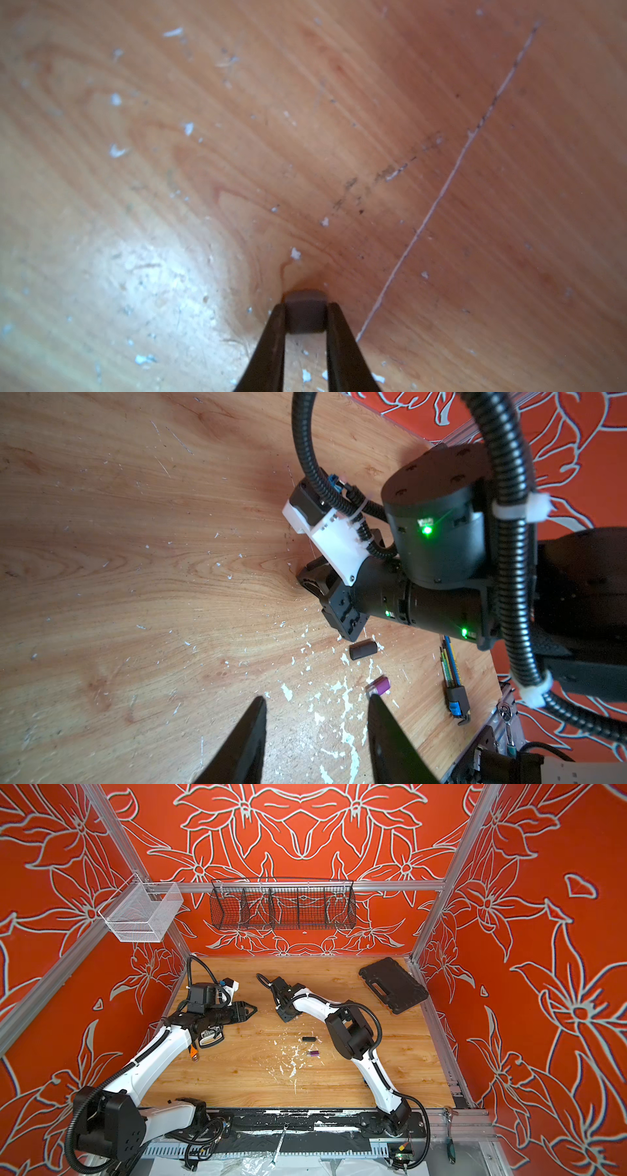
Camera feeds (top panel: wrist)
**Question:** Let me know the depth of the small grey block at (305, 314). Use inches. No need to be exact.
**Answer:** 4

